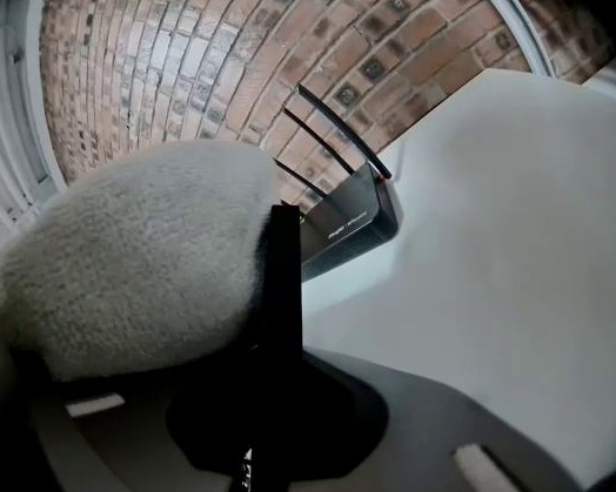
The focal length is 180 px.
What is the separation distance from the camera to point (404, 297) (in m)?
0.171

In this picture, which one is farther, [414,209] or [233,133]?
[233,133]

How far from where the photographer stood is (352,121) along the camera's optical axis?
0.371 m

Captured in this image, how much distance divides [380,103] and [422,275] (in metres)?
0.380

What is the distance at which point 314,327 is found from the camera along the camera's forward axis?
0.249 metres

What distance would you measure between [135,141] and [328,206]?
2.437 feet

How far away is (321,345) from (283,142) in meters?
0.463

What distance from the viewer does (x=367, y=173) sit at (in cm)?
29.5

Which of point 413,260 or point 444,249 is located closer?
point 444,249

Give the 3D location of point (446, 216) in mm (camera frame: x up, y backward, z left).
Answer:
(35, -181, -158)

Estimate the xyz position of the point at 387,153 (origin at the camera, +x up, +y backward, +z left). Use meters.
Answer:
(0.210, -0.372, -0.182)

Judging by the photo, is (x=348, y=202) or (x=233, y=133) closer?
(x=348, y=202)

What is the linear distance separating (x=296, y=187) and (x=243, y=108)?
0.852 feet

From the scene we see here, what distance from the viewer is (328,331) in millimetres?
222

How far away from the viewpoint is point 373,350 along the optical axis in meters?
0.158

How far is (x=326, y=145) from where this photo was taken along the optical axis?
0.331m

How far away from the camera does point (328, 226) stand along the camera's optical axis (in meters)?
0.304

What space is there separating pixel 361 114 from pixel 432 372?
46.6 centimetres

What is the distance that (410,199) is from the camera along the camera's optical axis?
243 mm

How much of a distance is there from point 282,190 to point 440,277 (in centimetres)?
48.0

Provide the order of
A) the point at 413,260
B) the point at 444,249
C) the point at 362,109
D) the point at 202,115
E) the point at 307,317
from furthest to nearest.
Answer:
the point at 202,115 → the point at 362,109 → the point at 307,317 → the point at 413,260 → the point at 444,249

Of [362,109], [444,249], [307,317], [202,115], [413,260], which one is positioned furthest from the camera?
[202,115]

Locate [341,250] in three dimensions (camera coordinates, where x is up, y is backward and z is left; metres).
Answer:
(-0.007, -0.264, -0.050)
